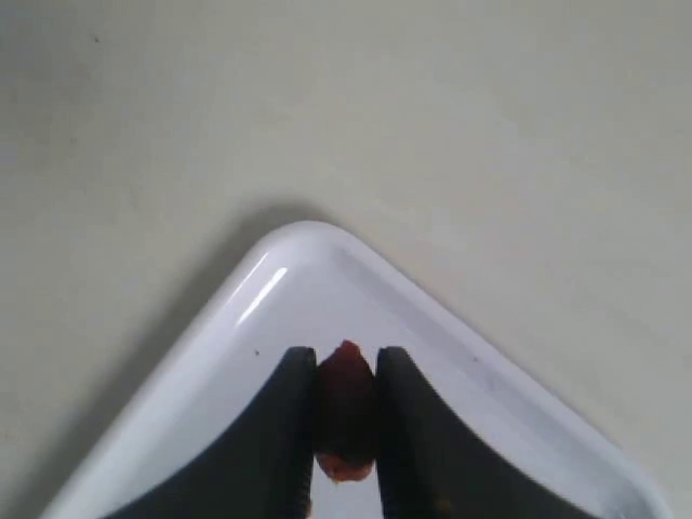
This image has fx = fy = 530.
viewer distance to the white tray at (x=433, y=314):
8.5 inches
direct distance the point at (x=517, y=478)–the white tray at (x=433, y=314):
5.7 inches
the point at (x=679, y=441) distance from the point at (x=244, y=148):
8.3 inches
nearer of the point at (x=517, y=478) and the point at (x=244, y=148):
The point at (x=517, y=478)
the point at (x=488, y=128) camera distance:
8.8 inches
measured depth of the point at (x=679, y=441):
8.0 inches
